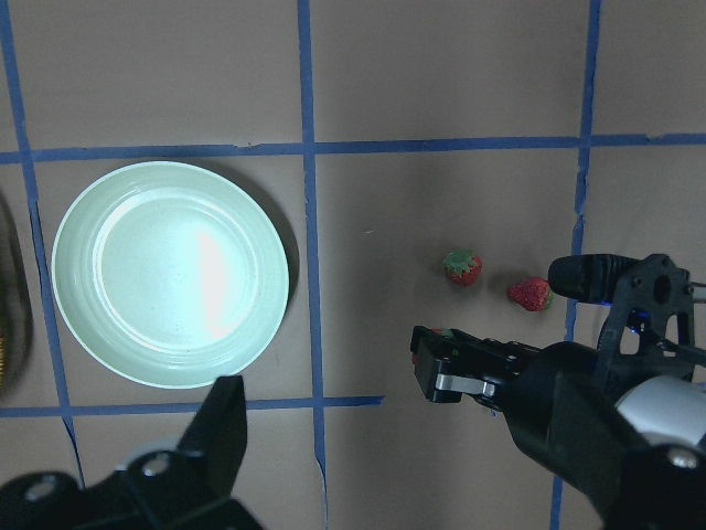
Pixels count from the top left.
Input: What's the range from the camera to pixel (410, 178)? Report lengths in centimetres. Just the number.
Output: 44.5
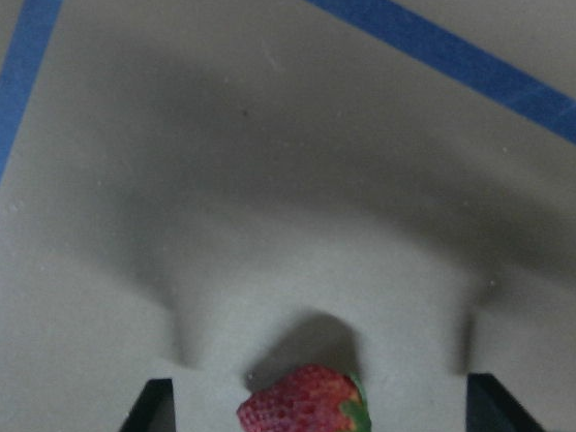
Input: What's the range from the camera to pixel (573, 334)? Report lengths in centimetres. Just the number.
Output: 14.8
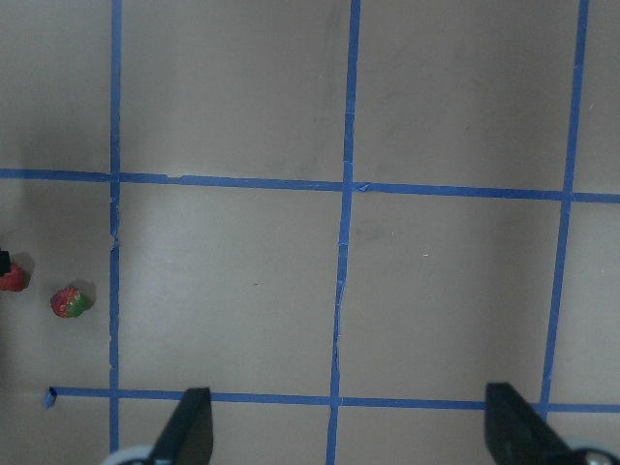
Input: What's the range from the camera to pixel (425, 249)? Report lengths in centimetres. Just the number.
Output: 48.3
